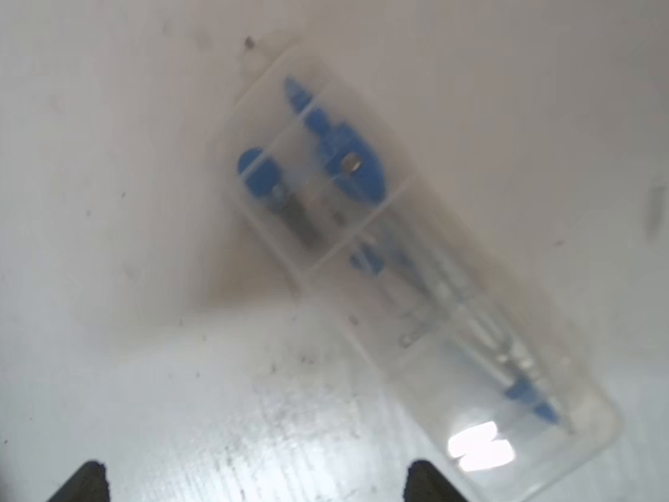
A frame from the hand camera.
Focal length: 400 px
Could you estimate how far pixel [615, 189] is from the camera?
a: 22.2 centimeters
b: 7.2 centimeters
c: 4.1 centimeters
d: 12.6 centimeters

d: 12.6 centimeters

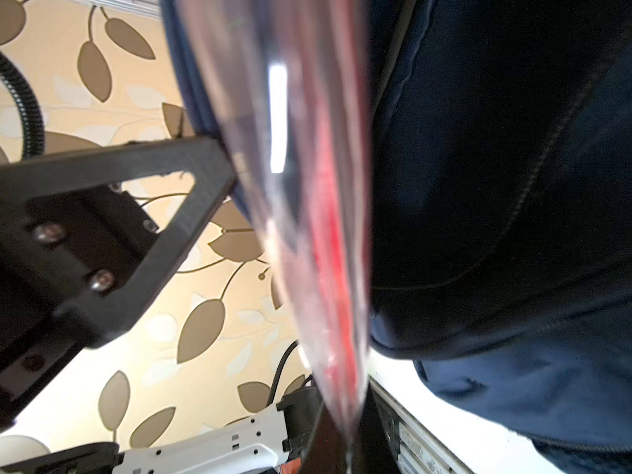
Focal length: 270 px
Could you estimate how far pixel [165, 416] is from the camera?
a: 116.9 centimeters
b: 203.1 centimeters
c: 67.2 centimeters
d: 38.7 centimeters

c: 67.2 centimeters

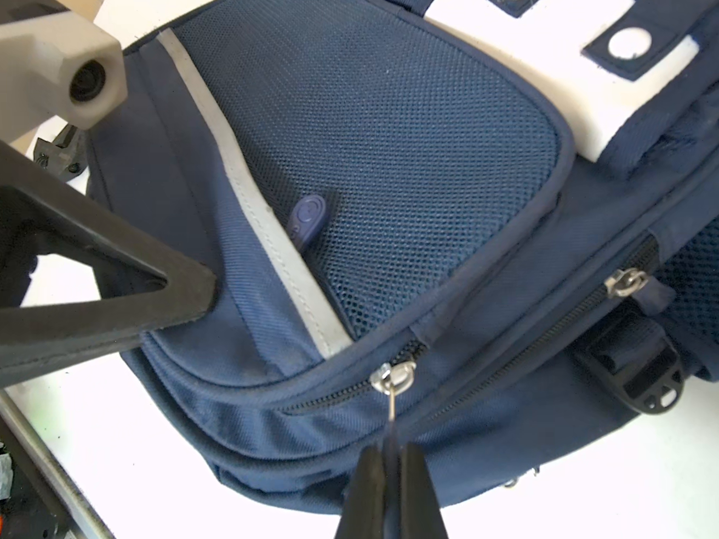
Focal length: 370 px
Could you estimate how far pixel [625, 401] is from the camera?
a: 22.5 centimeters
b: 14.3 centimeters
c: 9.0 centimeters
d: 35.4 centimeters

b: 14.3 centimeters

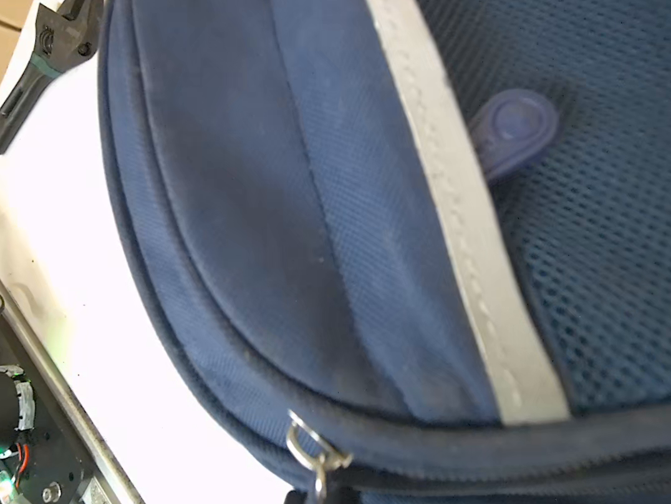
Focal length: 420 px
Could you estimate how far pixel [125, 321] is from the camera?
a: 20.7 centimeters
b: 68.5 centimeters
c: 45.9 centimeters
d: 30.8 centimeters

d: 30.8 centimeters

